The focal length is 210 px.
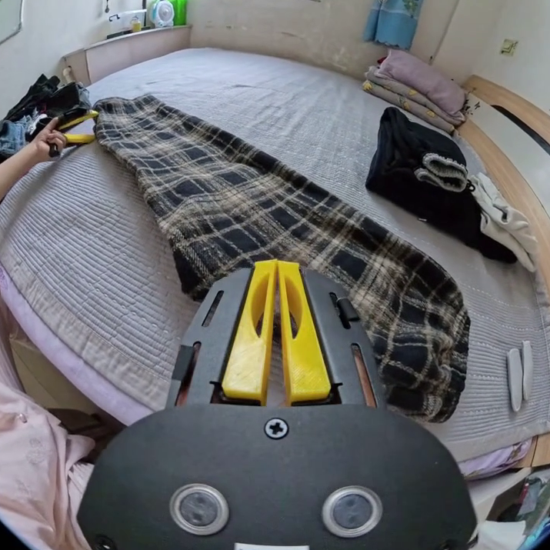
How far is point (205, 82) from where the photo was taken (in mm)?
628

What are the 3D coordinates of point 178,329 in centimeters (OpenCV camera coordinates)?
(-11.2, 6.4, 23.3)

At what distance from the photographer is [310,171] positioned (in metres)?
0.404

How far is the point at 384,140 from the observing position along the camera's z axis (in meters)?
0.406

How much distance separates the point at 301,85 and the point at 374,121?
1.282 feet

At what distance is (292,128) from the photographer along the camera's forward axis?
49.3 cm

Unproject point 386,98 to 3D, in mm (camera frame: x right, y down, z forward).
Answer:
(646, -1006, 877)

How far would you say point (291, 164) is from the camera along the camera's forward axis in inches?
16.01

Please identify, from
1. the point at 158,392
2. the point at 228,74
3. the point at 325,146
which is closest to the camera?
the point at 158,392

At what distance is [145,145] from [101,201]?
157 millimetres

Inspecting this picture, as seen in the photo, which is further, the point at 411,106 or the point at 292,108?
the point at 411,106

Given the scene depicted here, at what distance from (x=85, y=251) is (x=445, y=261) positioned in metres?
0.637

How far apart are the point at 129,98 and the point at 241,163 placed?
66.7 cm

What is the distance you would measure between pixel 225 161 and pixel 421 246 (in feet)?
1.355

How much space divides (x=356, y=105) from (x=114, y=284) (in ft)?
3.471

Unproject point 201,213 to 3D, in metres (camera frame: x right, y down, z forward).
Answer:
(-0.095, -0.078, 0.261)

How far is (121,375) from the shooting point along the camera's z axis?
7.91 inches

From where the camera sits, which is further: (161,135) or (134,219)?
(161,135)

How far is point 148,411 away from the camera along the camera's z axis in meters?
0.193

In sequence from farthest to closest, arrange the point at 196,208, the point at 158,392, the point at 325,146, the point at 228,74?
1. the point at 228,74
2. the point at 325,146
3. the point at 196,208
4. the point at 158,392

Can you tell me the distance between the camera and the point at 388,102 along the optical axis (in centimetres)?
88.3

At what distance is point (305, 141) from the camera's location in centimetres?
46.8
